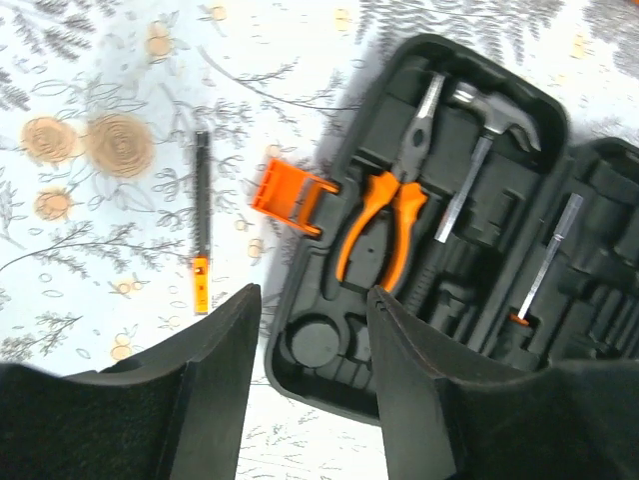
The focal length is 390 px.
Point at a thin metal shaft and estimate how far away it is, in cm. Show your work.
Location: (573, 205)
Opposite edges: (518, 316), (578, 195)
Span in the image = √((578 − 518)² + (316 − 195)²) = 135 px
Actual span ≈ 9.9 cm
Depth = focal length × actual span / span in the image = 390 × 9.9 / 135 = 28.6 cm
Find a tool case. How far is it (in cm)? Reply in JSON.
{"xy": [584, 307], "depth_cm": 29.8}
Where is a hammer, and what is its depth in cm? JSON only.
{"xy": [502, 115], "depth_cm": 25.7}
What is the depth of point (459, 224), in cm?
27.3
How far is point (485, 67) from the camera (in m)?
0.24
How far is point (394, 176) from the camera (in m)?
0.25
